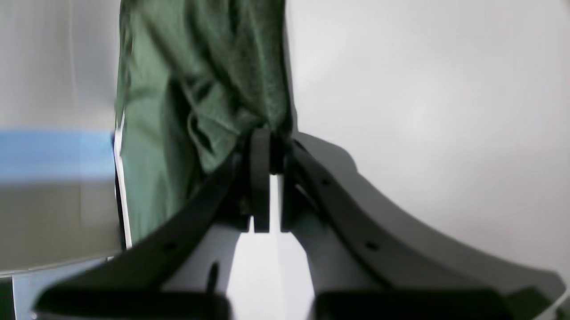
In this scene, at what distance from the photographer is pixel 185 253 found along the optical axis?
55 millimetres

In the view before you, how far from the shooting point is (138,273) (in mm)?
48

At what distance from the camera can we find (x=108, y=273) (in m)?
0.049

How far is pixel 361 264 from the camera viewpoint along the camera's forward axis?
2.09 inches

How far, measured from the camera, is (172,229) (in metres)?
0.063

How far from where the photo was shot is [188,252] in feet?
0.181

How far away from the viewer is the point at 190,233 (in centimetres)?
6.1
